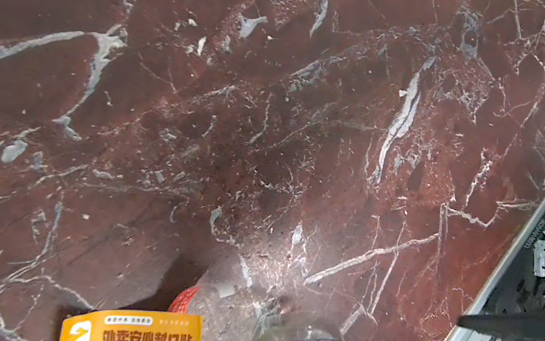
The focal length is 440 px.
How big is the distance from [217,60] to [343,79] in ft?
0.346

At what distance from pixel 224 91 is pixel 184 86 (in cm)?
2.7

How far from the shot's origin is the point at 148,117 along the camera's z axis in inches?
10.76

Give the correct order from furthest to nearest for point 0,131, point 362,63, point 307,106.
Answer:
point 362,63
point 307,106
point 0,131

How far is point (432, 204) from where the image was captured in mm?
392

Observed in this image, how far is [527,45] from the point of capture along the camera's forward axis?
468 mm

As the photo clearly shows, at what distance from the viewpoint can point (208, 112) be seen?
291mm

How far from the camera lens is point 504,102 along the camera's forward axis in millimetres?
446

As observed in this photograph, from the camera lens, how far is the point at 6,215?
24.0 cm

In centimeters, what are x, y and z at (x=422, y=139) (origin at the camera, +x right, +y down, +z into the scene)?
(13.5, -2.7, 38.6)

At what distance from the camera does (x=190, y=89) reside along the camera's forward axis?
0.936 feet

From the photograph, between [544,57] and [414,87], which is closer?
[414,87]

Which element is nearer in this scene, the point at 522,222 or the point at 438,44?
the point at 438,44

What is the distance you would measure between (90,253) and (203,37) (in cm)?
13.9

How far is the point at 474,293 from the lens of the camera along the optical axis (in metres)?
0.419

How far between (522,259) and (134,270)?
0.381 meters

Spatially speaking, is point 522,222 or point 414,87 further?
point 522,222

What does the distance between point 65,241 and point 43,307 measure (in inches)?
1.28

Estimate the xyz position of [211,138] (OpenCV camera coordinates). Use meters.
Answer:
(-0.039, -0.021, 0.292)

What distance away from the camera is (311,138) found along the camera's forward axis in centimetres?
33.0

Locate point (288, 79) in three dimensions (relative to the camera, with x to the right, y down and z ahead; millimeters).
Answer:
(12, -63, 319)

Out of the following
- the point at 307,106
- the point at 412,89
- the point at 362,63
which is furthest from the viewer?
the point at 412,89

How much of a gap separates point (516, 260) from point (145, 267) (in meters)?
0.368
